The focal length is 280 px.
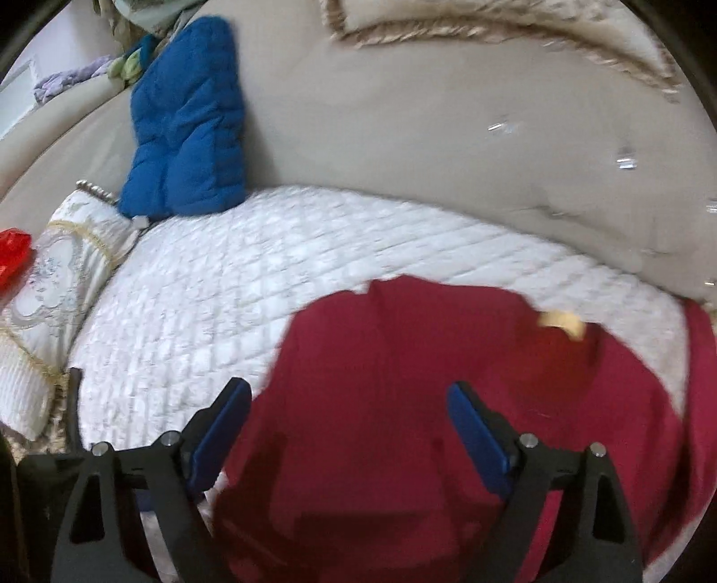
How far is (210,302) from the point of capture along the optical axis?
309mm

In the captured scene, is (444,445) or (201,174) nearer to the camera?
(444,445)

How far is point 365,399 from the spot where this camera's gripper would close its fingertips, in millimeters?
57

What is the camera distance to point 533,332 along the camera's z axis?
0.188 metres

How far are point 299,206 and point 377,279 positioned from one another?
0.761 ft

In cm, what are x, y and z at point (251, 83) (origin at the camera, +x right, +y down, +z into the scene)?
(-17.3, -40.1, 35.2)

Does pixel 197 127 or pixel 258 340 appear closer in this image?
pixel 258 340

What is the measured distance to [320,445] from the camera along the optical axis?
0.161 m

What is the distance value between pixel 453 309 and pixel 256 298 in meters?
0.206

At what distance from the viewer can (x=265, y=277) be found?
0.317m

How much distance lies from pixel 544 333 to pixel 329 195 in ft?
1.214

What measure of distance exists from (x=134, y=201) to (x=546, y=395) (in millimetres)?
817

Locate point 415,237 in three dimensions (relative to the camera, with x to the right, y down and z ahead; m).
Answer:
(0.081, -0.080, 0.308)

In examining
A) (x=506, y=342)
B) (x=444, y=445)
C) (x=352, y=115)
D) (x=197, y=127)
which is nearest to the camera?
(x=444, y=445)

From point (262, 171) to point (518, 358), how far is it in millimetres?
556

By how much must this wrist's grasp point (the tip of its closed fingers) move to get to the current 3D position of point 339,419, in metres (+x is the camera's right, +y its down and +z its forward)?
(-0.006, 0.039, 0.041)

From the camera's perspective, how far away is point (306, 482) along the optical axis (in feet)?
0.478

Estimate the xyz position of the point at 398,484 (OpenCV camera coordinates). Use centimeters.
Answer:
(3.1, 10.7, 13.8)

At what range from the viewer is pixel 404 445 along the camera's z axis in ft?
0.509

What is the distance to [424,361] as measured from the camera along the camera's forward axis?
19.4 centimetres

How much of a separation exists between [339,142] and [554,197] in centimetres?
31.2

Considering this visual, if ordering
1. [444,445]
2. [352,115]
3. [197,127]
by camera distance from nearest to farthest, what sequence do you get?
[444,445], [352,115], [197,127]

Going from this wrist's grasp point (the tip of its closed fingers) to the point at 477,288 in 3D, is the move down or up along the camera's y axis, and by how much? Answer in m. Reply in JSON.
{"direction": "up", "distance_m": 0.052}

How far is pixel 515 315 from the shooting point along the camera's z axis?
19.9cm

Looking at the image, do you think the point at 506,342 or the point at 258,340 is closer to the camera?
the point at 506,342

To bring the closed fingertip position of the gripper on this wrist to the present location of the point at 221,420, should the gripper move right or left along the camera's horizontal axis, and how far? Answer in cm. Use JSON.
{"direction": "left", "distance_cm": 4.4}

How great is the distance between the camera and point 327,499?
13.7cm
